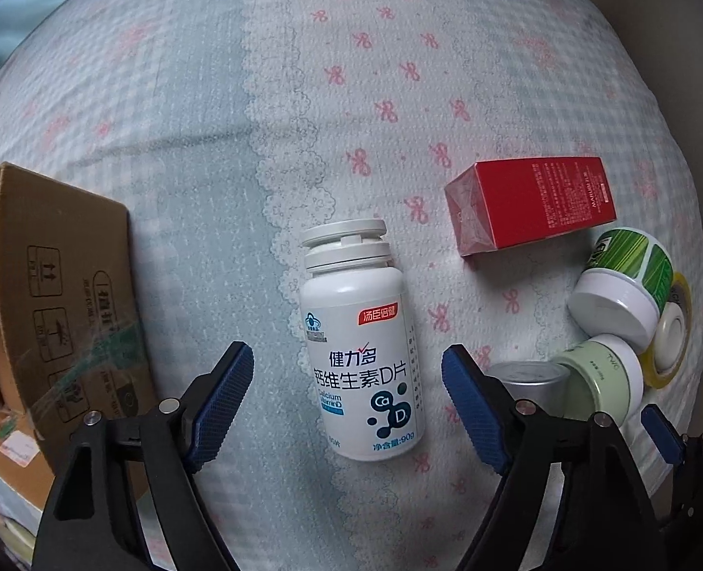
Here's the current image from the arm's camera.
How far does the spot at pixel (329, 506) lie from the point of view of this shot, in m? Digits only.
0.153
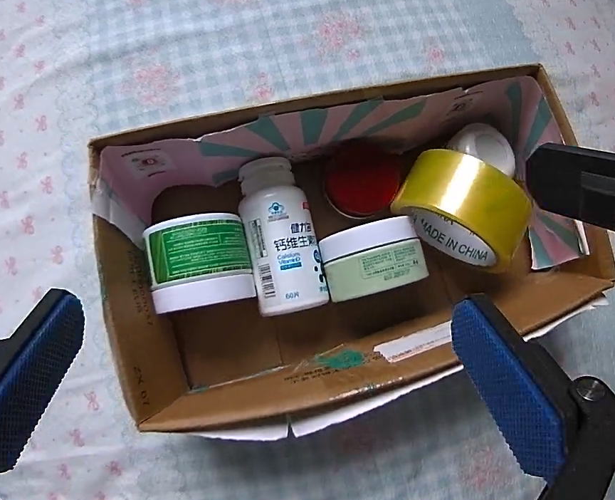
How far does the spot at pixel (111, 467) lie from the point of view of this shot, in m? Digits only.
0.297
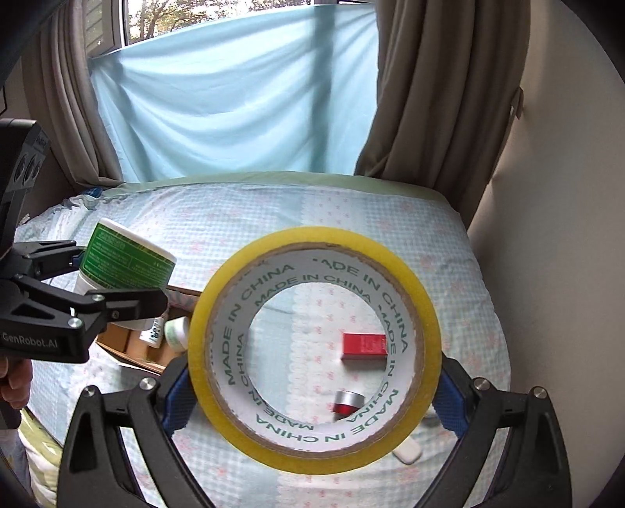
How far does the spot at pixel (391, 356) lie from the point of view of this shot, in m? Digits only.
0.101
